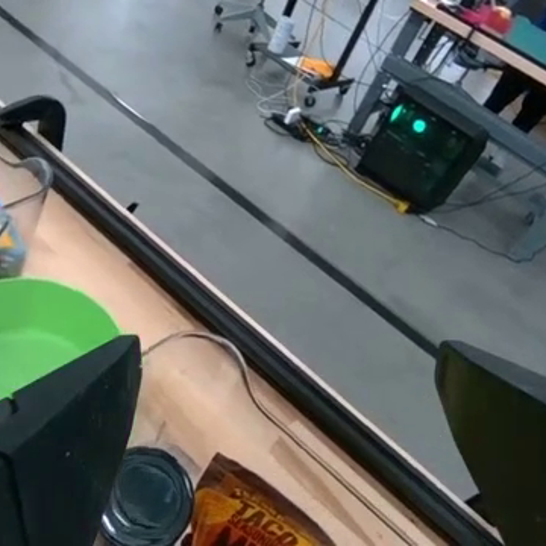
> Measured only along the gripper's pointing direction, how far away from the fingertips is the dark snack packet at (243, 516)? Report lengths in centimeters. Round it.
9 cm.
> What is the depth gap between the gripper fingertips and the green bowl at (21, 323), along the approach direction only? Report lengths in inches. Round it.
9 in.
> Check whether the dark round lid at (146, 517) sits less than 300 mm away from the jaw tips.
Yes.
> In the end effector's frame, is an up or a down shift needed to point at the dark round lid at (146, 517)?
Down.
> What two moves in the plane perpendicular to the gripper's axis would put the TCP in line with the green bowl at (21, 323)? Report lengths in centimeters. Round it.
Left by 17 cm and down by 10 cm.
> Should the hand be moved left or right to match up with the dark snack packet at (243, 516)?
Left.
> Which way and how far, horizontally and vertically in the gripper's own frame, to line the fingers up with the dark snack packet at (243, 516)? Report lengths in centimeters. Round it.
Left by 1 cm and down by 14 cm.
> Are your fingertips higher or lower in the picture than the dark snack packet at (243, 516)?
Higher.
